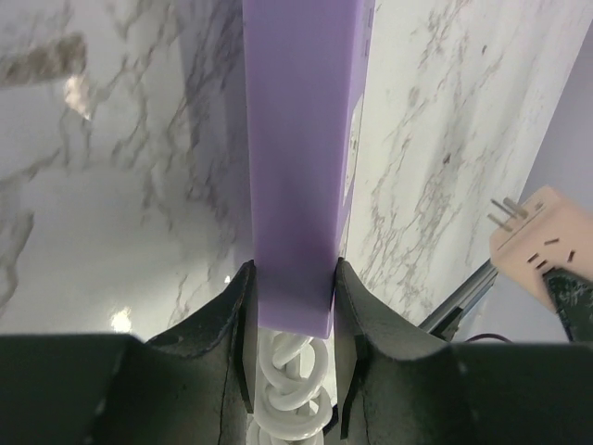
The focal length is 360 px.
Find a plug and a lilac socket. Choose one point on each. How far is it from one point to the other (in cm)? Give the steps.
Plug: at (542, 235), depth ≈ 21.5 cm
Lilac socket: at (306, 45), depth ≈ 9.3 cm
Offset across the image ≈ 15.3 cm
Depth offset = 21.5 - 9.3 = 12.2 cm
Distance = √(offset across the image² + depth offset²) = √(15.3² + 12.2²) = 19.6 cm
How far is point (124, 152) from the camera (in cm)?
11.2
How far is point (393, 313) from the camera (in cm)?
9.2
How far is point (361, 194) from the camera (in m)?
0.225
